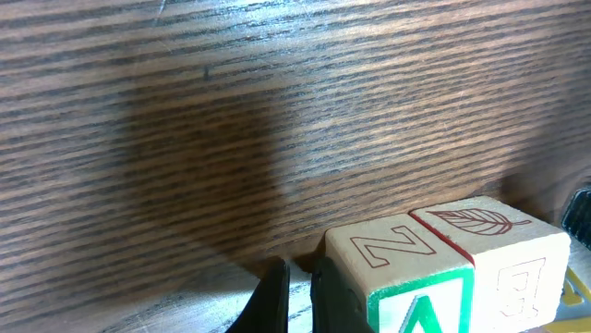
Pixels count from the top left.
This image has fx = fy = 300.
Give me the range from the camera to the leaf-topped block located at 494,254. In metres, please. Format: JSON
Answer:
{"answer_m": 0.076}
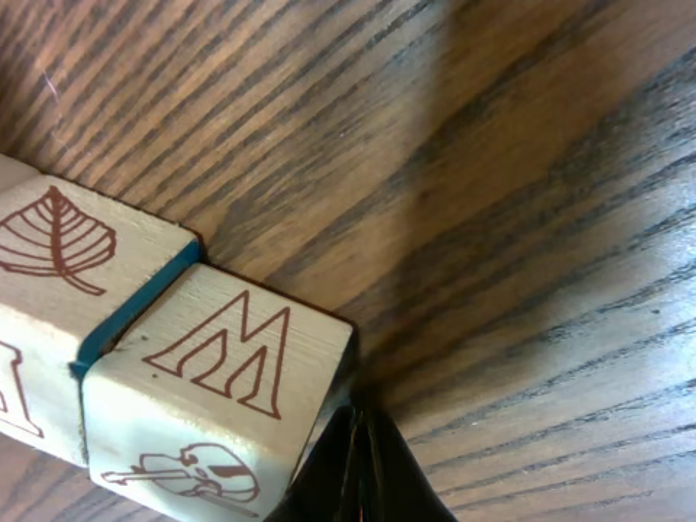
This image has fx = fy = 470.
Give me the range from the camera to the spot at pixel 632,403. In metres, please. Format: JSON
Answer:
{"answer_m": 0.077}
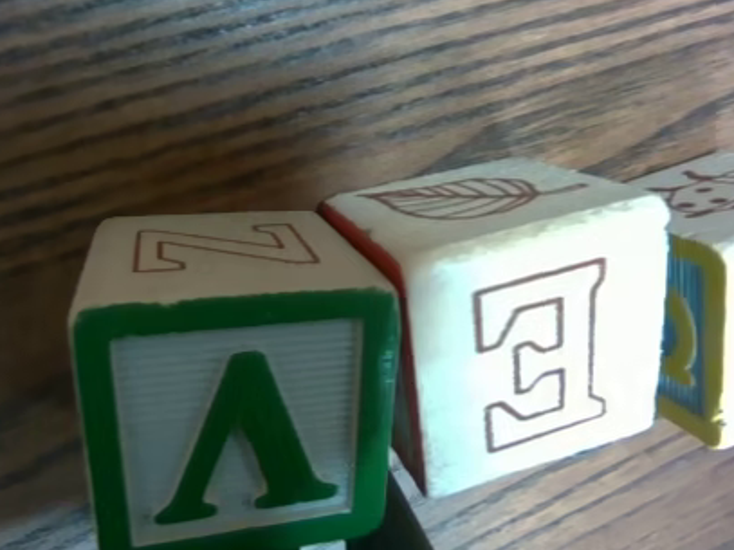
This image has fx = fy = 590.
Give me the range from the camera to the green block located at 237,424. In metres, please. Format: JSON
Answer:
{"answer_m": 0.054}
